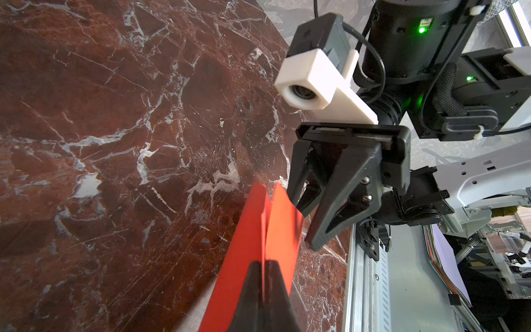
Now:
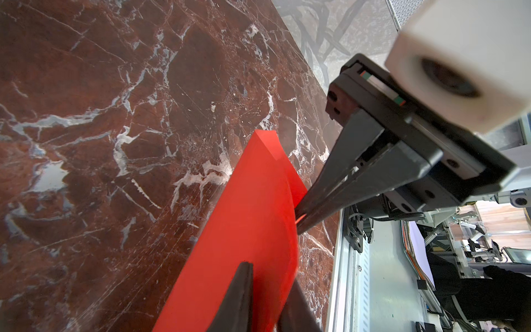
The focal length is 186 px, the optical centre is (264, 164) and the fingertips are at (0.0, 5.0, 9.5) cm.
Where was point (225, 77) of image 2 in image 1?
[232, 96]
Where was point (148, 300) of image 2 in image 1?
[165, 294]
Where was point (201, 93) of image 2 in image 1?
[211, 111]
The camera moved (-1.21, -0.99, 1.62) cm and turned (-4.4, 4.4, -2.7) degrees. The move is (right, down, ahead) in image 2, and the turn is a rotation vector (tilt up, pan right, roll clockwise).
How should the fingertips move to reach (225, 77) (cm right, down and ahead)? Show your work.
In image 1: (232, 96)
Lens distortion: small
Without the rotation = (232, 96) rotated by (4.4, -4.4, 2.7) degrees = (220, 76)
Disparity in x = 220 - 225 = -5 px, too small to triangulate
Depth by eye ≈ 27.2 cm
Right of the camera ≈ -5.7 cm
Down from the camera ≈ -12.0 cm
Offset = (right, down, depth) - fingertips = (-5.7, -12.0, 27.2) - (0.0, 5.0, 9.5) = (-5.7, -17.0, 17.7) cm
Between the fingers? no
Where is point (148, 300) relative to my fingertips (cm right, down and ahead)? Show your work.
In image 1: (165, 294)
Lens distortion: small
Without the rotation = (165, 294) rotated by (4.4, -4.4, 2.7) degrees = (146, 274)
Disparity in y = 274 - 300 = -26 px
Pixels from centre = 274 - 164 = 110 px
Depth = (focal length × move down - pixels from centre × move ahead) / disparity = (186 × (-0.99) - 110 × 1.62) / (-26) = (-184.14 - 178.2) / (-26) = -362.34 / (-26) = 13.9 cm
Right of the camera ≈ -8.7 cm
Down from the camera ≈ 9.5 cm
Offset = (right, down, depth) - fingertips = (-8.7, 9.5, 13.9) - (0.0, 5.0, 9.5) = (-8.7, 4.5, 4.4) cm
Between the fingers? no
